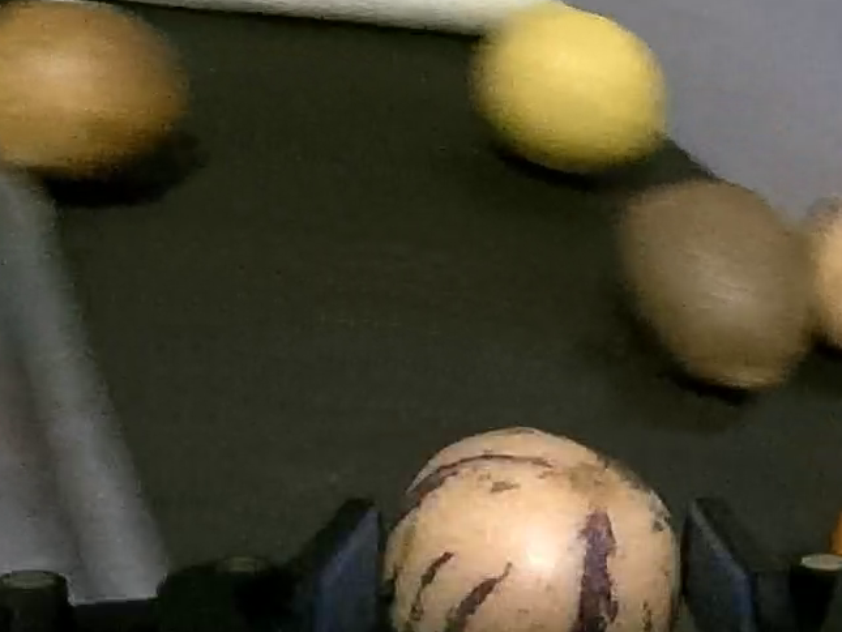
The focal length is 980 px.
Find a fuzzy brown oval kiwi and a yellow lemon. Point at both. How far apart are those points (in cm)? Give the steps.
Fuzzy brown oval kiwi: at (67, 88), depth ≈ 24.2 cm
Yellow lemon: at (569, 88), depth ≈ 31.2 cm
Difference in the image plane ≈ 14.0 cm
Depth difference = 31.2 − 24.2 = 7.0 cm
Total distance = √(difference in the image plane² + depth difference²) = √(14.0² + 7.0²) = 15.7 cm
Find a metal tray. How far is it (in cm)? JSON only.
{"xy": [0, 218], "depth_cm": 23.7}
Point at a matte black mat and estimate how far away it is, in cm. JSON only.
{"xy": [329, 272], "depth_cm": 28.2}
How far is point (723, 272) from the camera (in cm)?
27.6
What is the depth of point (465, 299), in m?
0.29
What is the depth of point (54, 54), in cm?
24.2
